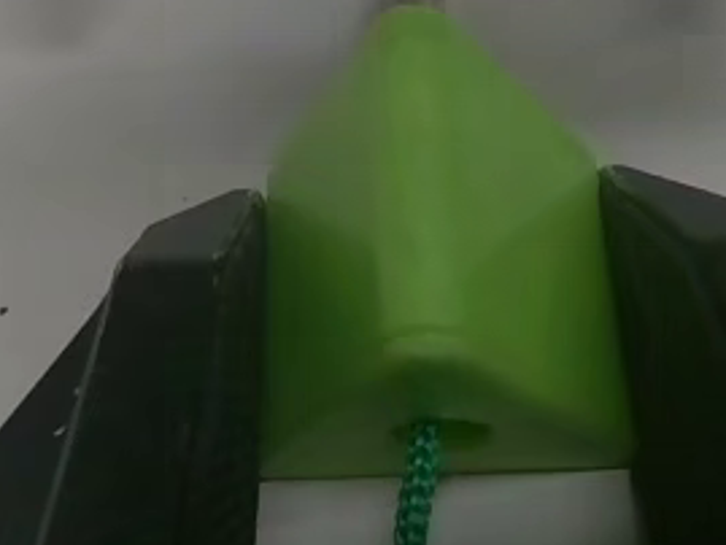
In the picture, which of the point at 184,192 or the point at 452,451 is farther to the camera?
the point at 184,192

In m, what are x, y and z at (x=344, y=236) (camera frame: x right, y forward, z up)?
(-0.001, 0.082, 0.003)

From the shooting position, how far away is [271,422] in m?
0.085

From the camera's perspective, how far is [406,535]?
86 millimetres

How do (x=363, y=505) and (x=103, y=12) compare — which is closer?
(x=363, y=505)

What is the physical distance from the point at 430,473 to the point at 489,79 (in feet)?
0.108

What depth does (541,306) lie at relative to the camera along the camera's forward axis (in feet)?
0.266

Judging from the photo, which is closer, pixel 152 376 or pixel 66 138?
pixel 152 376

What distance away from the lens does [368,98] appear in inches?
3.43

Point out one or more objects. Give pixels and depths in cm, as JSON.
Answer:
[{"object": "lime green block", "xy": [433, 287], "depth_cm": 7.5}]

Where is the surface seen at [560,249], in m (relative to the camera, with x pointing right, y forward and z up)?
(0.016, 0.086, 0.002)

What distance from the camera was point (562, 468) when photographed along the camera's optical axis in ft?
0.303

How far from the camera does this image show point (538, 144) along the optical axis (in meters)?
0.092

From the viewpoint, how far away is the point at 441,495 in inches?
3.69

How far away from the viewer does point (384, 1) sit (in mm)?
115

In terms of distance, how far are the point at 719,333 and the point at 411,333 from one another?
0.78 inches

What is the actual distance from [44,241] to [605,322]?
0.055 meters

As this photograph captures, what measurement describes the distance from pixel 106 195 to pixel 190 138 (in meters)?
0.010
